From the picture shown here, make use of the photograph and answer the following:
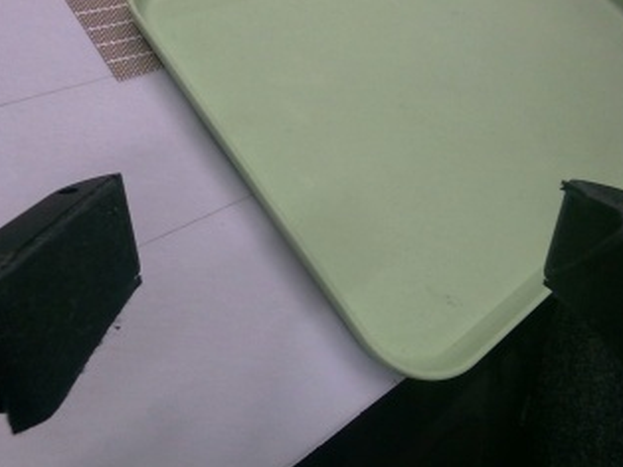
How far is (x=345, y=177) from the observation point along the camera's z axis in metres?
0.219

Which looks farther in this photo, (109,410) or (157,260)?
(157,260)

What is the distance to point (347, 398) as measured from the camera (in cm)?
17.3

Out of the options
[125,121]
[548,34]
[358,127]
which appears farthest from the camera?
[548,34]

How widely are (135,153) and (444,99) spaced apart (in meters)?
0.180

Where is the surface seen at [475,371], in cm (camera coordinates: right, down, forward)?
(9.8, 8.2, 25.4)

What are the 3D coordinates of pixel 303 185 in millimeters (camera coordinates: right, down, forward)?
(-4, -24, 211)

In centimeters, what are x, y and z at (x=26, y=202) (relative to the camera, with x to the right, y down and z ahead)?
(-11.9, -1.3, 17.8)

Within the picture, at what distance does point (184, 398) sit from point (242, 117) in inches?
5.36

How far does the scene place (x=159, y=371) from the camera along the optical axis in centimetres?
16.2

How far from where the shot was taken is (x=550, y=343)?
0.252m

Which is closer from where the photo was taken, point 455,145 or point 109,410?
point 109,410

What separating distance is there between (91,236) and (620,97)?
0.361 metres

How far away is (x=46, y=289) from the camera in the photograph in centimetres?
6.4

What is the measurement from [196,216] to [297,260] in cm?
5.0

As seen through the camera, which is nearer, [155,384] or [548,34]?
[155,384]

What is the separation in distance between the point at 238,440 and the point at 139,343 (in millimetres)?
52

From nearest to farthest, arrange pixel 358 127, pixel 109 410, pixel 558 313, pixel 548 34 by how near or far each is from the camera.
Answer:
pixel 109 410, pixel 358 127, pixel 558 313, pixel 548 34

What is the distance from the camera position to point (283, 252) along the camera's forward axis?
196mm

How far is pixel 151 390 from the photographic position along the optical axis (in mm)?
159

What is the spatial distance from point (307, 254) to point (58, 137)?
126 mm

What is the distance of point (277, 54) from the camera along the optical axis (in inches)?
9.70

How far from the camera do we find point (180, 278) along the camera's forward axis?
18.0 cm
